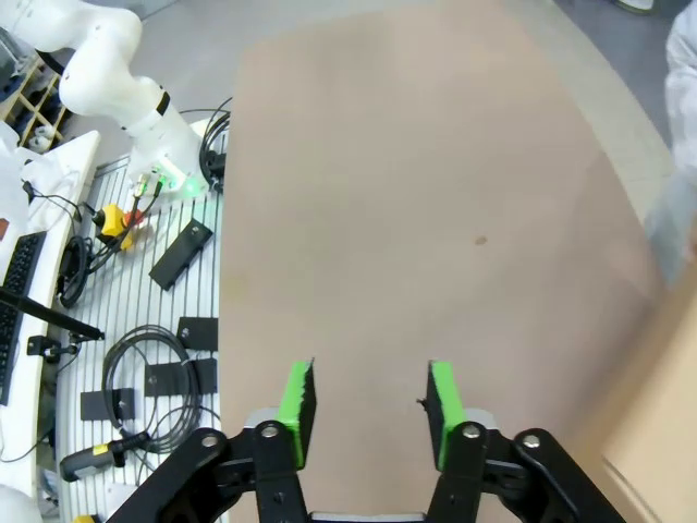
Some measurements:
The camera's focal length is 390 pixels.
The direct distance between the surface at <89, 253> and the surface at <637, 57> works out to 2820 mm.
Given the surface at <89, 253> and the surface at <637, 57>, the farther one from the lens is the surface at <637, 57>.
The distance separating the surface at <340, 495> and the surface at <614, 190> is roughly 536 mm.
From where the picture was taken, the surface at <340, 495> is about 392 mm away.
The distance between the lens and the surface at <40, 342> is 660 mm.
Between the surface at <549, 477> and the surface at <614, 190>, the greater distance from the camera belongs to the surface at <614, 190>.
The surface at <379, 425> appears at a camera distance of 415 mm.
